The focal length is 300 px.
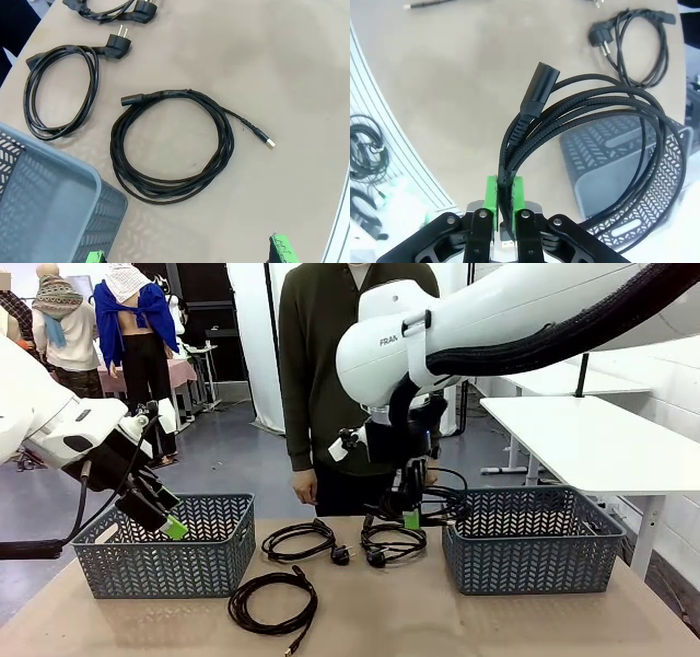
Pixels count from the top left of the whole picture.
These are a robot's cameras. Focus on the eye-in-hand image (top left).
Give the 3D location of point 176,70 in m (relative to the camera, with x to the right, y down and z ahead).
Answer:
(0.002, -0.093, 0.446)

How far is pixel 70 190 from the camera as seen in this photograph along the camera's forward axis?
1.323 feet

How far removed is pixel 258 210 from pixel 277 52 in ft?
0.805

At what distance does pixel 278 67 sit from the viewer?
0.428 m

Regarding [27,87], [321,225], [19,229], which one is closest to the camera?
[321,225]

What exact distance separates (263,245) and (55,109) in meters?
0.374

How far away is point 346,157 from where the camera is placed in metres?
0.372

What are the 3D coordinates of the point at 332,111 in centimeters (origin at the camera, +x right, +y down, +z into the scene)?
(23.3, -3.4, 39.6)

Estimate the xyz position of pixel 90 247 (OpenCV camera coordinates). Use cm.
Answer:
(-9.2, 12.3, 29.3)

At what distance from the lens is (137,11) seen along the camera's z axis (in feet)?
1.520

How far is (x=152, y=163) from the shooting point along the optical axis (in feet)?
1.325

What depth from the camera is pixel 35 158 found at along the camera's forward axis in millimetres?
425

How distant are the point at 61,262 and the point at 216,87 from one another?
1.113 ft

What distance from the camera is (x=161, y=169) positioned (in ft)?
1.311

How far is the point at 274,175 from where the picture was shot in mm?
378

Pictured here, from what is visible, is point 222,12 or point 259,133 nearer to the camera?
point 259,133

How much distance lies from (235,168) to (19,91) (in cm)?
39.0

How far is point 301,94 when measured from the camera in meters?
0.409

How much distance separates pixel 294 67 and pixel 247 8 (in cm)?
13.7

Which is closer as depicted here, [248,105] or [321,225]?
[321,225]

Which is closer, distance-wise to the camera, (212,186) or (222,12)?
(212,186)

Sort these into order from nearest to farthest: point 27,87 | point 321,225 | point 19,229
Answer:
1. point 321,225
2. point 19,229
3. point 27,87

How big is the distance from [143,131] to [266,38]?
24.5 centimetres
